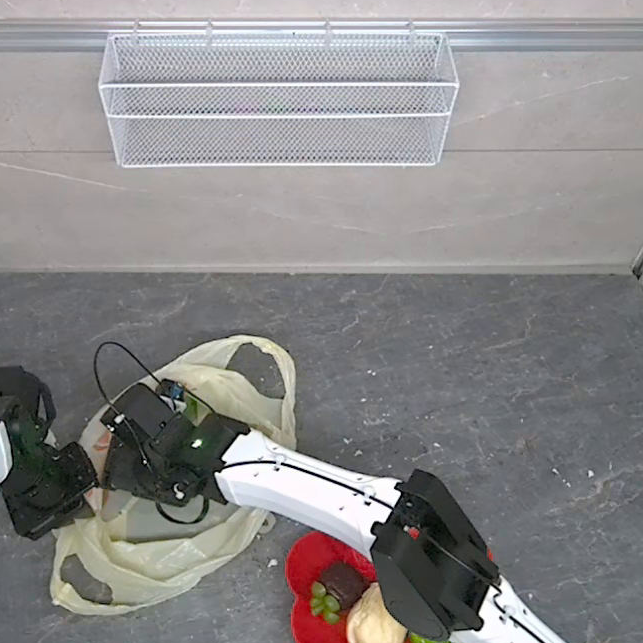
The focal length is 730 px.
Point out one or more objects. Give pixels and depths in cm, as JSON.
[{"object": "dark brown fake fruit", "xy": [346, 580], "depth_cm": 84.0}, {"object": "white wire mesh basket", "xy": [161, 110], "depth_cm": 95.2}]
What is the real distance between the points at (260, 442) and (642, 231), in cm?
85.0
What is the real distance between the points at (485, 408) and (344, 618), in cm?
39.4
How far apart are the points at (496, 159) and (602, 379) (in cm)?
36.8
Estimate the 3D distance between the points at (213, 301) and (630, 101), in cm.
67.7
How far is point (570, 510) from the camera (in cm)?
96.0
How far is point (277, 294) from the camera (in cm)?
120.6
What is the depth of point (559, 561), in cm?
91.8
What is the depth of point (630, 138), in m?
1.066
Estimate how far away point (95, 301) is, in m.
1.190
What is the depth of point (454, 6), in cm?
91.5
